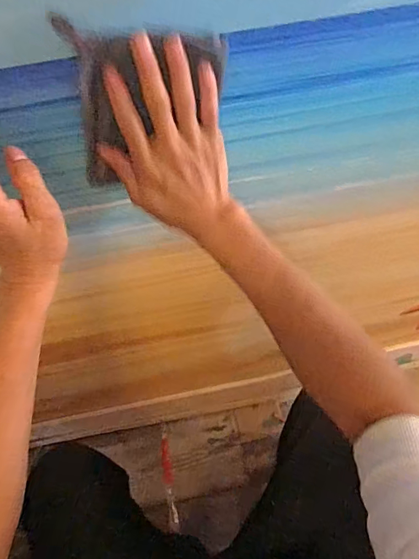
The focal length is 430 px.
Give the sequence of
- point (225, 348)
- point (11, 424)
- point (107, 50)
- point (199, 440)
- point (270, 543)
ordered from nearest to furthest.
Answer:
point (107, 50) < point (11, 424) < point (270, 543) < point (225, 348) < point (199, 440)

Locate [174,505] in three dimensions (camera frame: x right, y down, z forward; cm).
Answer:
(-7.3, 47.0, 89.5)

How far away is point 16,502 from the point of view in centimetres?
37.3

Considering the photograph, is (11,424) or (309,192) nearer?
(11,424)

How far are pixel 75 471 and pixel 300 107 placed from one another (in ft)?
2.257

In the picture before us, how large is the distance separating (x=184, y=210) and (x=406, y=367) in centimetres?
86.0

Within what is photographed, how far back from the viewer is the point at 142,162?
390 mm

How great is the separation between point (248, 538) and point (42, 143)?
60.9cm

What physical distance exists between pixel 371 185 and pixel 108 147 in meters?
0.330

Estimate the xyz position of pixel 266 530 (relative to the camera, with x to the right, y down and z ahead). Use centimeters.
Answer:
(8.5, 37.4, 64.1)

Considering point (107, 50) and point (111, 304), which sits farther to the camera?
point (111, 304)

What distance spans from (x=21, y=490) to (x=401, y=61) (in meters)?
0.534

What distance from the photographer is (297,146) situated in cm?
47.4

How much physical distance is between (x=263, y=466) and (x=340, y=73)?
792 millimetres

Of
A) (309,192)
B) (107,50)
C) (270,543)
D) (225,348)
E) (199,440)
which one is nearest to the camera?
(107,50)

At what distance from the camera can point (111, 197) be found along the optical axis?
46.8 centimetres

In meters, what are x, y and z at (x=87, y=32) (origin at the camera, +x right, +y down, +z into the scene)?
(-0.091, -0.185, 0.322)

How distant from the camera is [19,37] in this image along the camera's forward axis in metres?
0.331

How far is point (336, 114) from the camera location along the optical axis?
458 mm

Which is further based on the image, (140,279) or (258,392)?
(258,392)

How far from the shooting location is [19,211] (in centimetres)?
33.7

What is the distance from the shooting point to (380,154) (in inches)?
20.11

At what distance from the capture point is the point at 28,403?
15.13 inches
